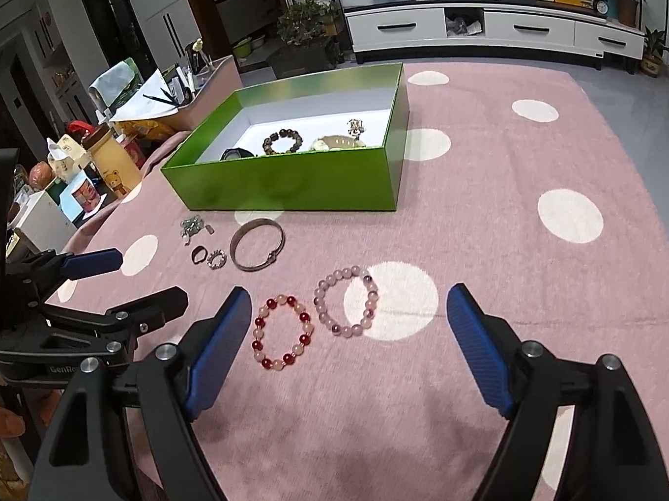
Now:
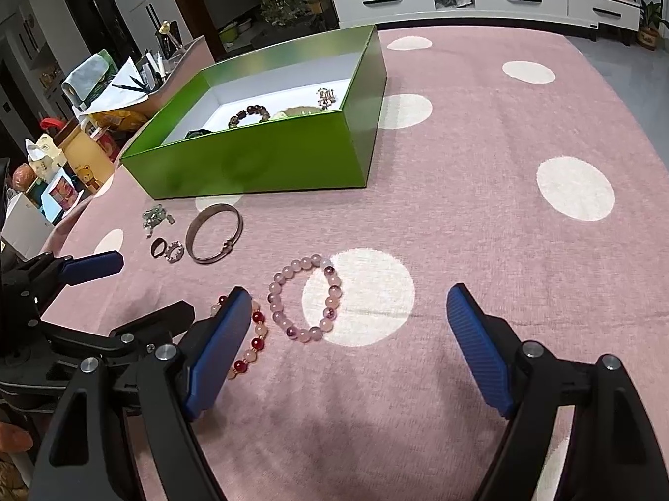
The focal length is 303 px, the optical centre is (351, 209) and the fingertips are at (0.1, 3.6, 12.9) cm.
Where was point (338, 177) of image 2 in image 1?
[371, 201]
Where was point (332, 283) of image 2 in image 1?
[370, 289]
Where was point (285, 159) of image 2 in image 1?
[323, 183]
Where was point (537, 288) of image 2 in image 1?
[536, 296]
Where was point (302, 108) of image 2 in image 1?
[336, 137]
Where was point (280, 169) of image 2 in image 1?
[318, 191]
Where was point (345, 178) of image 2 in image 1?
[378, 202]
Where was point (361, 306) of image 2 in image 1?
[394, 308]
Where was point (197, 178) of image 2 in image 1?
[236, 194]
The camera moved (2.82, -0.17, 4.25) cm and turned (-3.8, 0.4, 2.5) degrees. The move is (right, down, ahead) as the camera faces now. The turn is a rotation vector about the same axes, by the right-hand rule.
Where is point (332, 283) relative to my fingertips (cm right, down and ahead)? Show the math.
Same point in image 1: (370, 289)
Lens distortion: small
Without the rotation = (370, 289) rotated by (3.8, -0.4, -2.5) degrees = (371, 267)
Shift in x = 371 - 332 = 39 px
Pixels from centre = 371 - 351 = 20 px
Depth = (focal length * move right - pixels from centre * move ahead) / shift = (303 * 2.82 - 20 * 4.25) / 39 = (854.46 - 85) / 39 = 769.46 / 39 = 19.7 cm
Right of the camera = (x - centre x) * depth / focal length = (332 - 351) * 19.7 / 303 = -1.2 cm
Down from the camera = (y - centre y) * depth / focal length = (283 - 209) * 19.7 / 303 = 4.8 cm
Offset = (right, down, depth) - fingertips = (-1.2, 4.8, 19.7) - (0.1, 3.6, 12.9) = (-1.3, 1.2, 6.8) cm
Between the fingers? no
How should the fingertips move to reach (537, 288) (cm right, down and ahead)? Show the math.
Same point in image 1: (536, 296)
Lens distortion: too large to triangulate
Depth: about 15.7 cm
Right of the camera: about 11.5 cm
Down from the camera: about 4.9 cm
Offset = (right, down, depth) - fingertips = (11.5, 4.9, 15.7) - (0.1, 3.6, 12.9) = (11.4, 1.3, 2.8) cm
Between the fingers? no
